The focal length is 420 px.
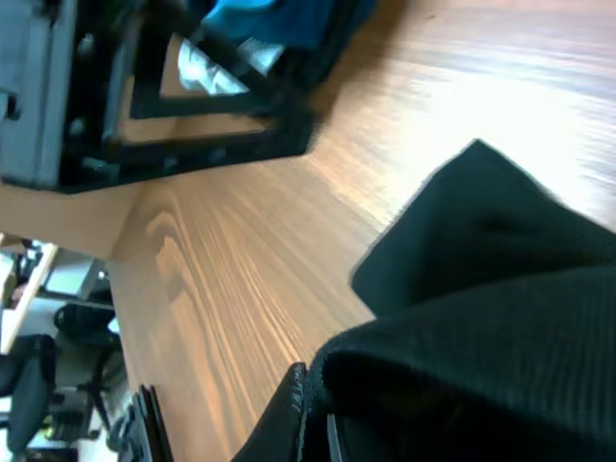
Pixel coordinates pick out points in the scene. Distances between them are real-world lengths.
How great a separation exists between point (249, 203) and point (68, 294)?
7.238 ft

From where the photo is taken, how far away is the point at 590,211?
229mm

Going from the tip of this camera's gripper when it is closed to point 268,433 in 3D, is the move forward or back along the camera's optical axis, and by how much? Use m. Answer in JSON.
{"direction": "back", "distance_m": 0.033}

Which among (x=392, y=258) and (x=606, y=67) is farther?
(x=392, y=258)

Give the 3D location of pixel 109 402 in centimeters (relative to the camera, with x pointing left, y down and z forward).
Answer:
(117.2, 101.6, 250.3)

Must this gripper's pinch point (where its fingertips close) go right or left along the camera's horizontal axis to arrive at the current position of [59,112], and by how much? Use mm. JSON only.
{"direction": "left", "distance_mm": 66}

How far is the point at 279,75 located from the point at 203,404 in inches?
14.22

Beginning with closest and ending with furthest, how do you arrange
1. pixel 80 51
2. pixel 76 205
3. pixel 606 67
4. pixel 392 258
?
pixel 80 51, pixel 606 67, pixel 392 258, pixel 76 205

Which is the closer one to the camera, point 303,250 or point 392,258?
point 392,258

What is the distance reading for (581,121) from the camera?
24.7cm

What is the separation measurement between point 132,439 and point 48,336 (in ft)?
8.052

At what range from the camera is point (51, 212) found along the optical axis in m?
0.775

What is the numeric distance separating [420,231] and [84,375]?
9.156ft

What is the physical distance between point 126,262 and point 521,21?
2.337 feet

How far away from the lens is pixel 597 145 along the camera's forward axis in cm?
23.7

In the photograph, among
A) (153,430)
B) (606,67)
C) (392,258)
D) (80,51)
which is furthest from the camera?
(153,430)

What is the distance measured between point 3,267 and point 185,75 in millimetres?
2144

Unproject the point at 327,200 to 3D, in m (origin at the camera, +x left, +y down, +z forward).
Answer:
(-0.020, -0.029, 0.402)

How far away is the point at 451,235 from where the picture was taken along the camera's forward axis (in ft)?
0.932

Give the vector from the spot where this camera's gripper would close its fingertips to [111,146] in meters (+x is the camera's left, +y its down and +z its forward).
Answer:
(0.059, -0.058, 0.023)

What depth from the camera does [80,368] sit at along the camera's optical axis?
2.532m

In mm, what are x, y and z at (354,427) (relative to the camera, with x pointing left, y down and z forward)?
(-7, 30, 63)

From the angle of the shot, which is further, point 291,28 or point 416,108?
point 291,28

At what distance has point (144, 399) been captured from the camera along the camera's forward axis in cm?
53.2

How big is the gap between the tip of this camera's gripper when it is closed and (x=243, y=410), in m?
0.348

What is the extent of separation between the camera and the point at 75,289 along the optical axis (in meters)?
2.312

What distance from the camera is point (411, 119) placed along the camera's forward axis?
0.352 meters
